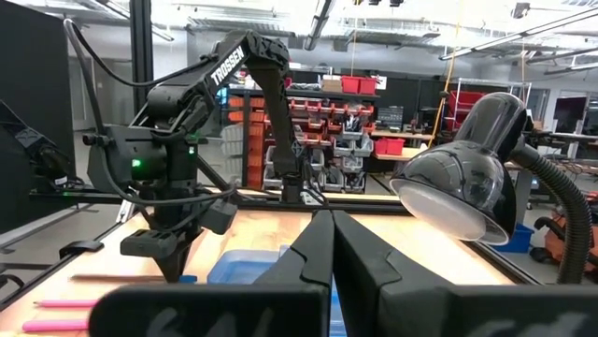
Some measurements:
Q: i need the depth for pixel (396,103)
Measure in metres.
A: 3.766 metres
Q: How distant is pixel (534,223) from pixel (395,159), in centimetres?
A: 138.6 centimetres
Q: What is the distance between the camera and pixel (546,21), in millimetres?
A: 4045 millimetres
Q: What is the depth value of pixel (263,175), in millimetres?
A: 2508 millimetres
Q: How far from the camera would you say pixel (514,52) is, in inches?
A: 174.4 inches
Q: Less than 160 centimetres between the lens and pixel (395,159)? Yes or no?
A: no
